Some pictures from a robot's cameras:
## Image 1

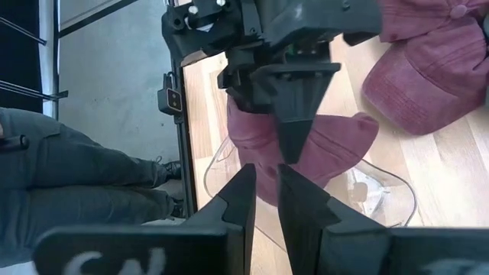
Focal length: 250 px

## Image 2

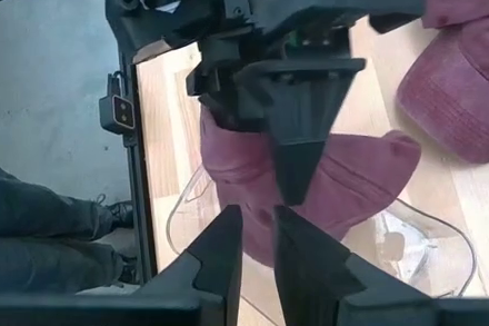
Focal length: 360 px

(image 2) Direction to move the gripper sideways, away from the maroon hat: left.
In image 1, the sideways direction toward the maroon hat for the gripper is right.
